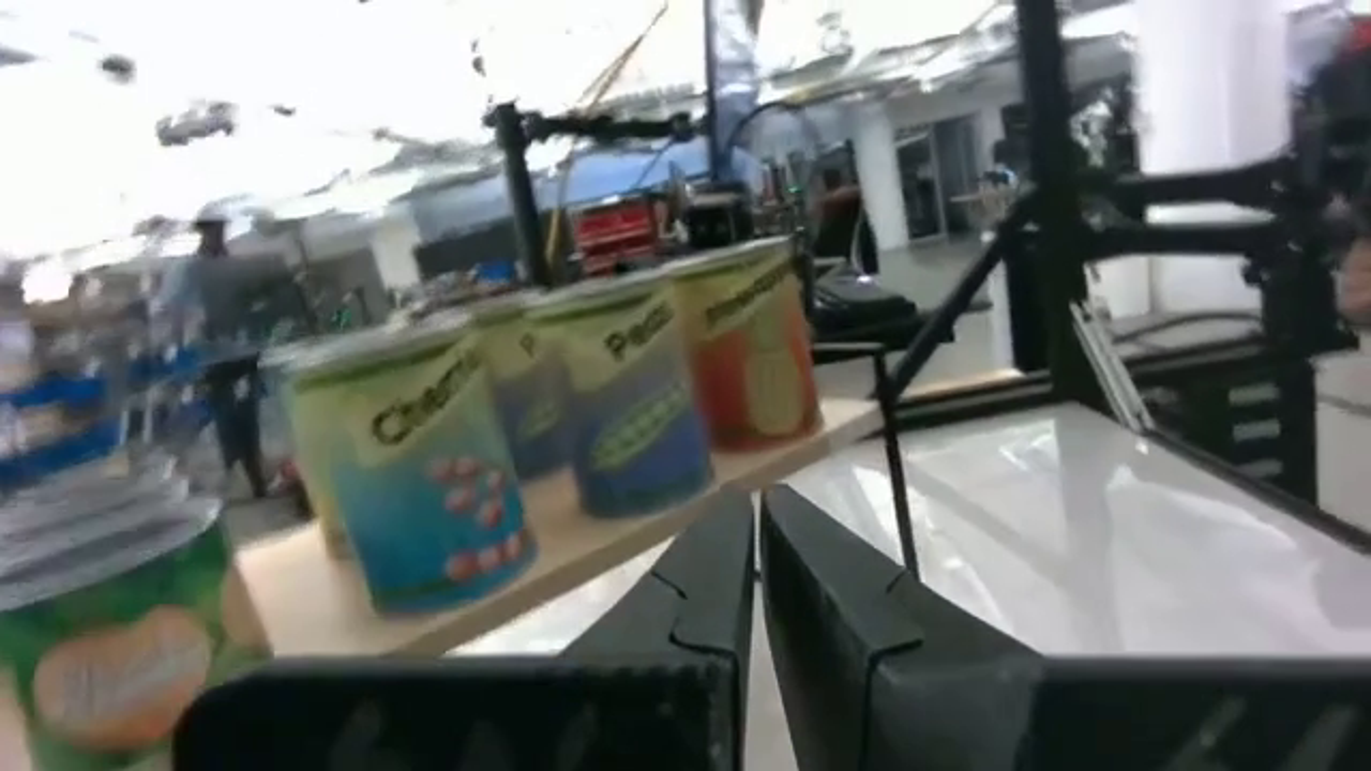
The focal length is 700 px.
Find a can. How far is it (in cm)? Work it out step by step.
Location: (607, 320)
Edges: (596, 281), (654, 507)
Span in the image = √((654 - 596)² + (507 - 281)²) = 233 px
Real span ≈ 9.8 cm
Depth = focal length · real span / span in the image = 700 · 9.8 / 233 = 29.4 cm
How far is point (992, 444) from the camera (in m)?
0.67
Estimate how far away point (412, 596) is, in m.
0.24
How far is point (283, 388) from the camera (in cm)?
23.8
